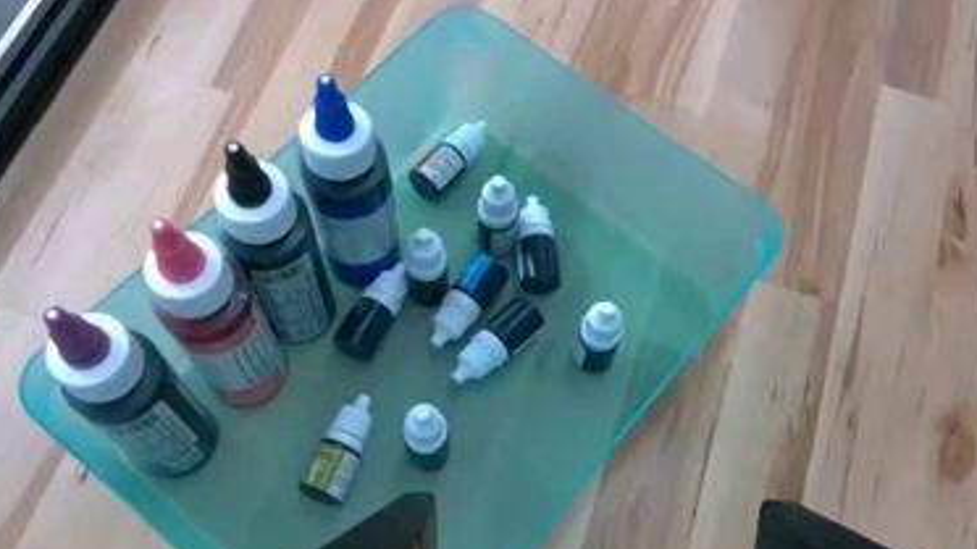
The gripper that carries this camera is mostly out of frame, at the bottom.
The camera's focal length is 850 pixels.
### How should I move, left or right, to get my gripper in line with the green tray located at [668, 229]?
Right.

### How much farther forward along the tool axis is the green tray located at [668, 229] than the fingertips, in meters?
0.318 meters.

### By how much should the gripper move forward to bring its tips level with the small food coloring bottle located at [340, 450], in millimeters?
228 millimeters.

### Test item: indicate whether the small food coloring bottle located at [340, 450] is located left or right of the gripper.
Left.

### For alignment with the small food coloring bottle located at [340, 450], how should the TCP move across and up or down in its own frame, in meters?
Left: 0.092 meters / down: 0.087 meters.

